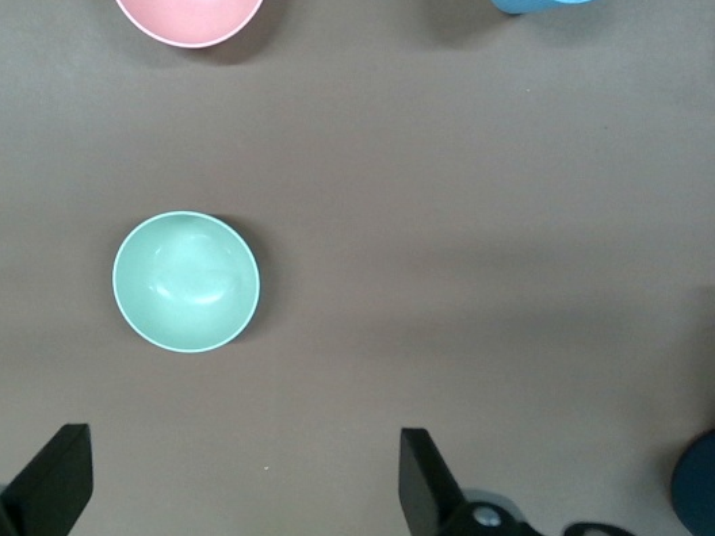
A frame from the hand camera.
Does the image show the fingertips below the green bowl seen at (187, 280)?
yes
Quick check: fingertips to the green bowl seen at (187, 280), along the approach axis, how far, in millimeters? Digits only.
370
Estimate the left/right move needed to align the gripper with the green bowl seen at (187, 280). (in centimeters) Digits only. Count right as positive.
-8.5
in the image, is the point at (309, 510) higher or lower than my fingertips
lower
